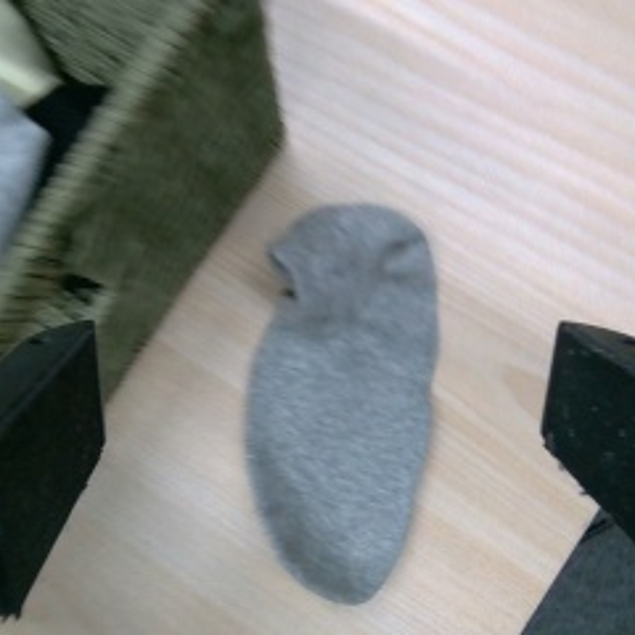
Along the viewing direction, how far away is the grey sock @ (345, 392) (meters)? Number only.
0.237
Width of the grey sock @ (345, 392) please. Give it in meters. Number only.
0.077
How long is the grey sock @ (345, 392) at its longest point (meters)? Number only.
0.162
